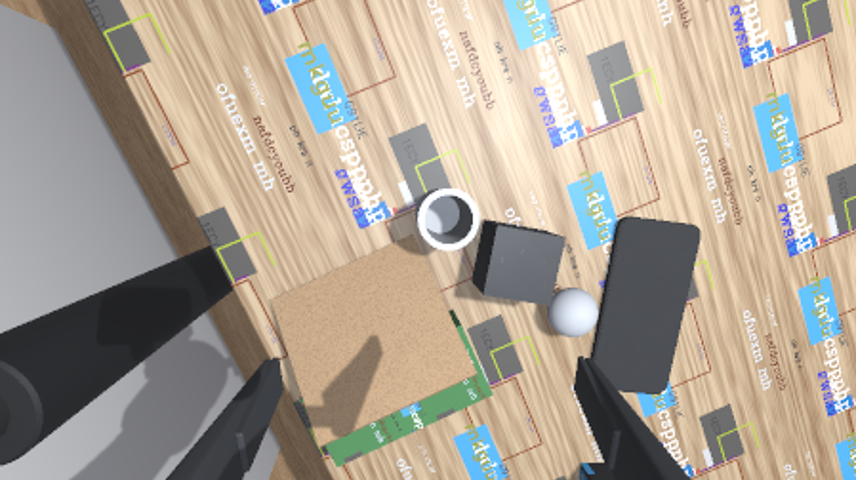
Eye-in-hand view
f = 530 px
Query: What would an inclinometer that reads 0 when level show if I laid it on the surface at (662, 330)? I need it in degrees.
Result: 0
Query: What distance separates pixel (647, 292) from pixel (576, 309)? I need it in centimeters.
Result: 8
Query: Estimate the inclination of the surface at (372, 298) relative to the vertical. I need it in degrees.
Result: 55
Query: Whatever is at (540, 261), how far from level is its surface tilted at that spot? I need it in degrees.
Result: 0
